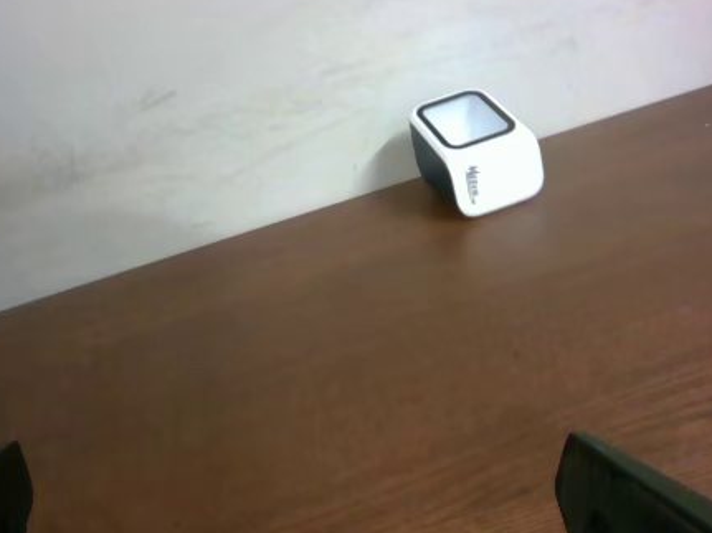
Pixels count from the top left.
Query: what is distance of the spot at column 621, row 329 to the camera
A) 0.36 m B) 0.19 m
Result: A) 0.36 m
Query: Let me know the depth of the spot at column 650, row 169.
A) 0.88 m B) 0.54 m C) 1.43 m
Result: B) 0.54 m
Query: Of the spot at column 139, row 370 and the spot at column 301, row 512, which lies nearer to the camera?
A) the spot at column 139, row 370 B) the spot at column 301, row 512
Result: B) the spot at column 301, row 512
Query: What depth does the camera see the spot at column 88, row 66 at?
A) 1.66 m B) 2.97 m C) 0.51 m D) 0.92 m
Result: C) 0.51 m
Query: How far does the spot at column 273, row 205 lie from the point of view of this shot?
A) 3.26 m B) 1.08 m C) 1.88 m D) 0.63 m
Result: D) 0.63 m
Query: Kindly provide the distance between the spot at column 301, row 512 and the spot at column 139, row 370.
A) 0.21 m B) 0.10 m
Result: A) 0.21 m
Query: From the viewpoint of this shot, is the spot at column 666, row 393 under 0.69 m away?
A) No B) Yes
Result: B) Yes
